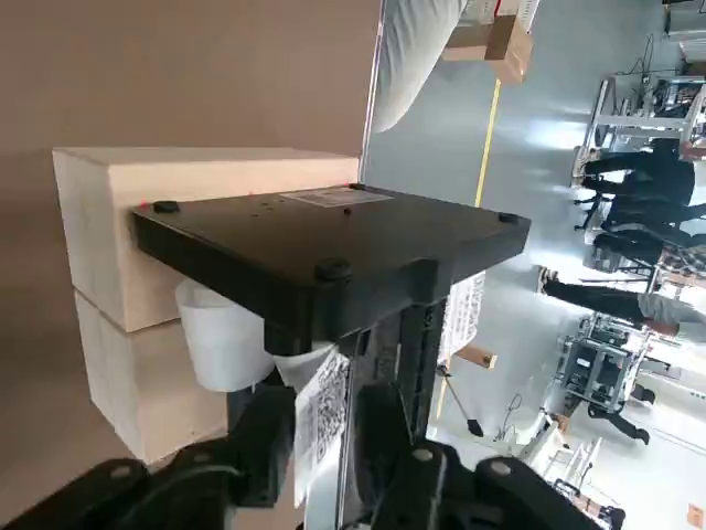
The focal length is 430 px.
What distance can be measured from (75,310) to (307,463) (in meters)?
0.237

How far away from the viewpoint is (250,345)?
0.222 meters

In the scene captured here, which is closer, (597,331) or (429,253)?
(429,253)

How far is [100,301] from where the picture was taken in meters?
0.271

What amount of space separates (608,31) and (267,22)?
4.111 meters

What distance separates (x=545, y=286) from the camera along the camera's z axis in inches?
157.09

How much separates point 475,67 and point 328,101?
1896 mm

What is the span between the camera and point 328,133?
1.499 ft

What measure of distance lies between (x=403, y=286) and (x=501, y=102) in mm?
2489

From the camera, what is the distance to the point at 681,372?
5.512m

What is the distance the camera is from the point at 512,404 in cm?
424.0

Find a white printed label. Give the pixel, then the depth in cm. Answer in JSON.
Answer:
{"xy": [322, 412], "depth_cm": 18.1}

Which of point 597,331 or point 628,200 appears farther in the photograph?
point 597,331

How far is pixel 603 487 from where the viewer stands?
449.1 cm

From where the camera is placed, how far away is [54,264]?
0.976ft

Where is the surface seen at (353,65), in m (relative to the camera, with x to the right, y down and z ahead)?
(-0.003, -0.219, 0.457)

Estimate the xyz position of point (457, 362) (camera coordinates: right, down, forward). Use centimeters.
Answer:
(67.5, 62.3, 285.4)

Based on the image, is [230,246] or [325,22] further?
[325,22]
